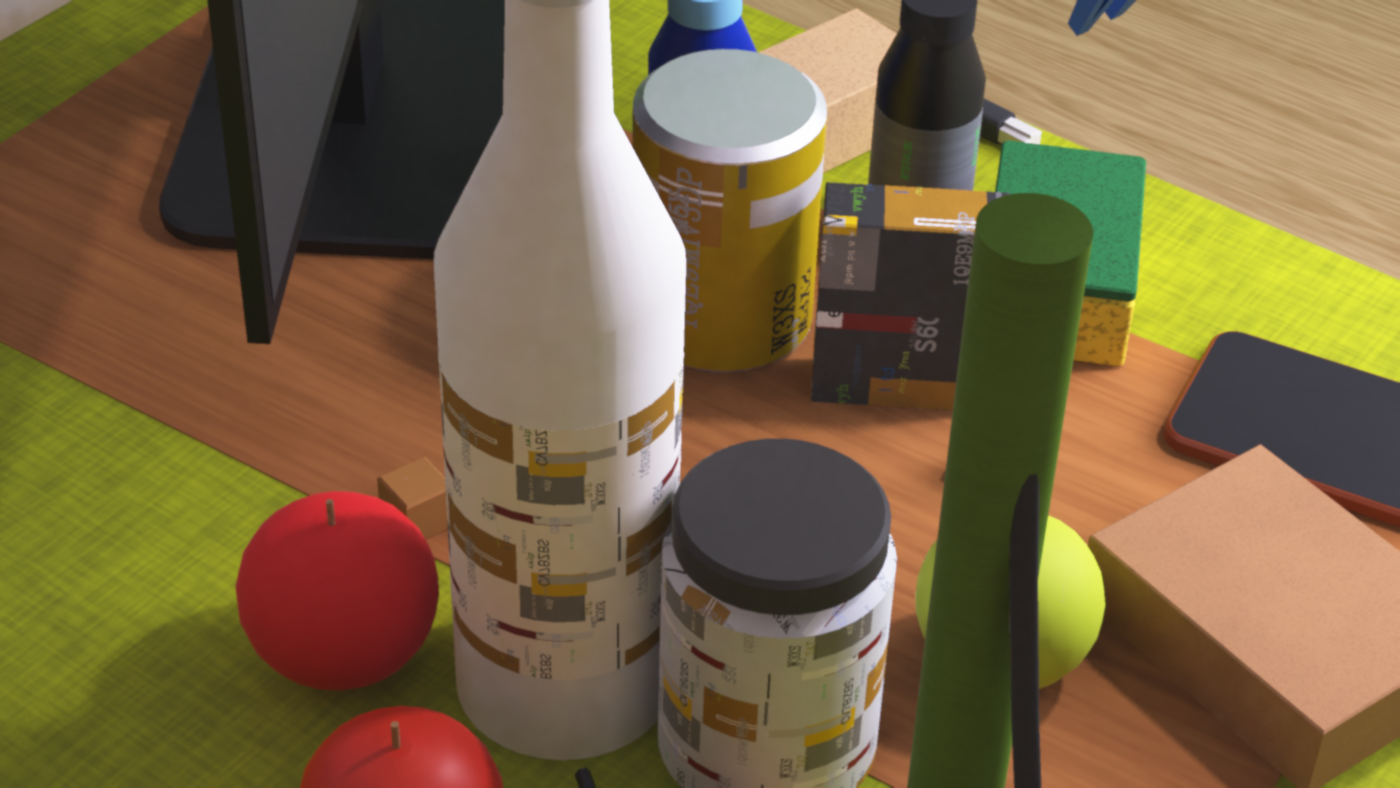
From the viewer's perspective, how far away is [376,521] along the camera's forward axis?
0.86 m

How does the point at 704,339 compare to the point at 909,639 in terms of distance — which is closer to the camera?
the point at 909,639

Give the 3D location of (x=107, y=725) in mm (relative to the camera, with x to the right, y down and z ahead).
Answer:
(-202, 113, 875)

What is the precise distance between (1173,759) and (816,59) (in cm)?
38.7

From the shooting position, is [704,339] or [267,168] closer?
[267,168]

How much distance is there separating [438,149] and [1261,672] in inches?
17.40

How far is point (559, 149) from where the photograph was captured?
728 millimetres

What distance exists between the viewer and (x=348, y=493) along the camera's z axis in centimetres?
87.9

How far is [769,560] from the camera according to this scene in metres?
0.78

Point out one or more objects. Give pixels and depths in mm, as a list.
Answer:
- can (737, 198): 960 mm
- jar (774, 619): 785 mm

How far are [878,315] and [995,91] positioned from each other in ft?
4.51

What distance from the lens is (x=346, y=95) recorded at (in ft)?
3.67

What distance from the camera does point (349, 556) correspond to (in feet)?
2.80

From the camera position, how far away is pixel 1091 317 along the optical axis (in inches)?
39.95

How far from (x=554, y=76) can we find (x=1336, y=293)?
47.4 cm

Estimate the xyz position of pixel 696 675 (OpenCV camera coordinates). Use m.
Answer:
(-0.001, 0.089, 0.811)

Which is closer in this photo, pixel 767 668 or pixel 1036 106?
pixel 767 668

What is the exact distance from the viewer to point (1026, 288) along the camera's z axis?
1.493 feet
